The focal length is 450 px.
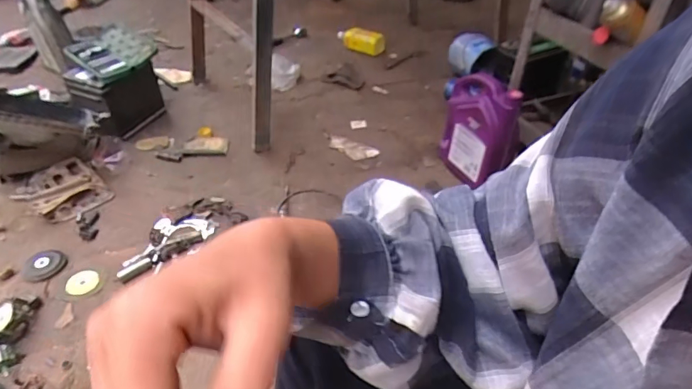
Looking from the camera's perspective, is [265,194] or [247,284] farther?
[265,194]

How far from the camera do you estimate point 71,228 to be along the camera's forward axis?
1.024 m

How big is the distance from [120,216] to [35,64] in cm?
72.1

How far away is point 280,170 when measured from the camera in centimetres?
120.3

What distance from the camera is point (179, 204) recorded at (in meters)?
1.077

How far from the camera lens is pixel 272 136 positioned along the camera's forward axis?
1.257m

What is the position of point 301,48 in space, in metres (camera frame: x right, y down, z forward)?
(-0.168, -0.553, 1.685)

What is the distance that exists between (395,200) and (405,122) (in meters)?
1.139

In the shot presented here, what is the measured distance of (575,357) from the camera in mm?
278

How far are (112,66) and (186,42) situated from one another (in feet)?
1.192

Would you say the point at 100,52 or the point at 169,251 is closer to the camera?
the point at 169,251

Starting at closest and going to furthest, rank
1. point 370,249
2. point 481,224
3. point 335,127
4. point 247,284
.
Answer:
1. point 247,284
2. point 370,249
3. point 481,224
4. point 335,127

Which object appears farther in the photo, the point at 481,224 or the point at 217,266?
the point at 481,224

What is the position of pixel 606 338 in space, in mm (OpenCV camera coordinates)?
(153, 84, 260)

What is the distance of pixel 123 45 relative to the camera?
1143mm

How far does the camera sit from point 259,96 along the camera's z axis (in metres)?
1.177

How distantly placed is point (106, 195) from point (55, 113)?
236 millimetres

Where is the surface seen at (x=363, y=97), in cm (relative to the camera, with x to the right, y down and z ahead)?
(6.0, -32.4, 148.5)

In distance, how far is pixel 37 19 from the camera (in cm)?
126.1

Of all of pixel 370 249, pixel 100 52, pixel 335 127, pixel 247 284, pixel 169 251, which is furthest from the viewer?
pixel 335 127

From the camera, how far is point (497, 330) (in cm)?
33.8

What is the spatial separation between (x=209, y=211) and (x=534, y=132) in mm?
946

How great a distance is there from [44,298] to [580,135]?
3.329 feet
